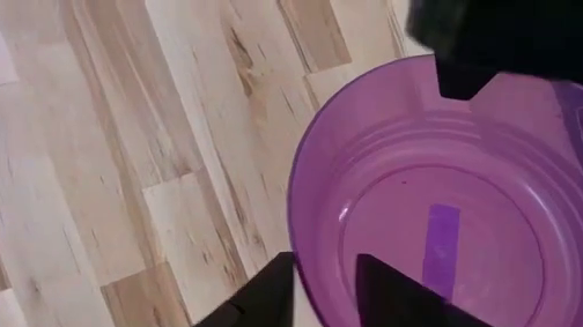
Question for the scene: gripper goes 0.82 inches ahead in its facing direction — is the purple bowl at (494, 191) still beyond it?
Answer: Yes.
I need to line up with the purple bowl at (494, 191). How far sideways, in inches? Round it. Digits only. Positive means right.
Answer: 3
